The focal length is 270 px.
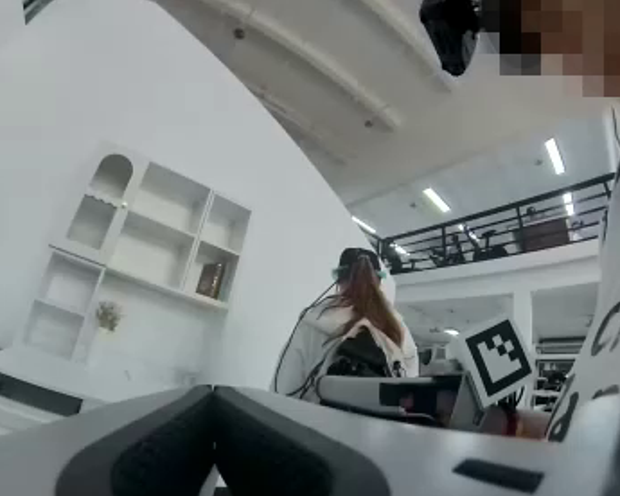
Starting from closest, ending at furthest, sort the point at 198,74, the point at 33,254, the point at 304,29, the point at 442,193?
the point at 33,254, the point at 198,74, the point at 304,29, the point at 442,193

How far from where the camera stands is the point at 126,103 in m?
1.445

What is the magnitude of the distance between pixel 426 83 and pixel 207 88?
5181mm

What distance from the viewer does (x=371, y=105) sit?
573.0 centimetres

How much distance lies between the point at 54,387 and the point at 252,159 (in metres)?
1.956

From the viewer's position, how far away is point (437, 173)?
6.336 metres

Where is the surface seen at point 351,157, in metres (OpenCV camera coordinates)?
(1.046, -2.150, 6.633)

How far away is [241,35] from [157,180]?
14.684 ft

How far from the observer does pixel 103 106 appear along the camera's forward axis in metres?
1.328

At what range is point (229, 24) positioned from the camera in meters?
4.130

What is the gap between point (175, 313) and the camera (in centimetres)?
144.4

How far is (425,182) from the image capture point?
6.615 m

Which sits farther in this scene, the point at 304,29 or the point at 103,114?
the point at 304,29

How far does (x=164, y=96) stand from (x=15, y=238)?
144.1 centimetres

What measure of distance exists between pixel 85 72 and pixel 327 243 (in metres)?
2.357

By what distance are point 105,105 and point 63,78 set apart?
0.392 m

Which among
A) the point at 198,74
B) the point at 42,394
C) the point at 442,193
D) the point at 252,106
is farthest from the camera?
the point at 442,193

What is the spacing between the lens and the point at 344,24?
14.775 ft

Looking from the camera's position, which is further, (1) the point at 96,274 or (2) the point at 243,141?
(2) the point at 243,141

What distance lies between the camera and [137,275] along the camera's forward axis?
44.55 inches

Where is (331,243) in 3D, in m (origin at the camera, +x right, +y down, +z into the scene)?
(0.191, -0.040, 2.480)

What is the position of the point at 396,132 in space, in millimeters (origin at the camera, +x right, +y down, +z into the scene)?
(2084, -2623, 6314)

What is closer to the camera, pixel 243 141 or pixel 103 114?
pixel 103 114
